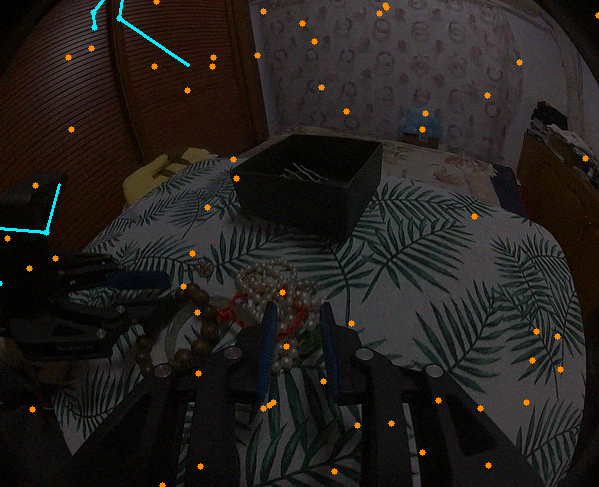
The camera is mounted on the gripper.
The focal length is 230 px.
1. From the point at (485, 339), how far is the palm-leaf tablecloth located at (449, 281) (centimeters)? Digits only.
5.9
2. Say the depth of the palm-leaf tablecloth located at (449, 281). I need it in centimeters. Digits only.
16.0
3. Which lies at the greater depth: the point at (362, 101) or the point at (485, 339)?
point at (362, 101)
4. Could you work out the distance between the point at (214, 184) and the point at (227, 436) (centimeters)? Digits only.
34.9
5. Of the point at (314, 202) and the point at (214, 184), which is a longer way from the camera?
point at (214, 184)
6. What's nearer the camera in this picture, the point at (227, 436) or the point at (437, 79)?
point at (227, 436)
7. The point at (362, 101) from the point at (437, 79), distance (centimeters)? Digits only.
71.6
